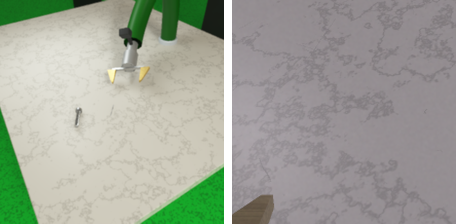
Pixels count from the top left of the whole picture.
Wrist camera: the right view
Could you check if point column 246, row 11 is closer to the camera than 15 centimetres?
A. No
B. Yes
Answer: A
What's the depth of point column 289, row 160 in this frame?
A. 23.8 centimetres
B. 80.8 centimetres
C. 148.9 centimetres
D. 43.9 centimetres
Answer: A
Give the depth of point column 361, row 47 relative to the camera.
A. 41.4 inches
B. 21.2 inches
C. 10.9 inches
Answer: C
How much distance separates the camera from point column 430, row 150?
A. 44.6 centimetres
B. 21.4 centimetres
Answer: B
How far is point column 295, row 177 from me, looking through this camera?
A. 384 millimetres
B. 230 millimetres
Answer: B
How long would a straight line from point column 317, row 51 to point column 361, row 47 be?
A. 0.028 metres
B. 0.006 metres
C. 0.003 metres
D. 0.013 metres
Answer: A
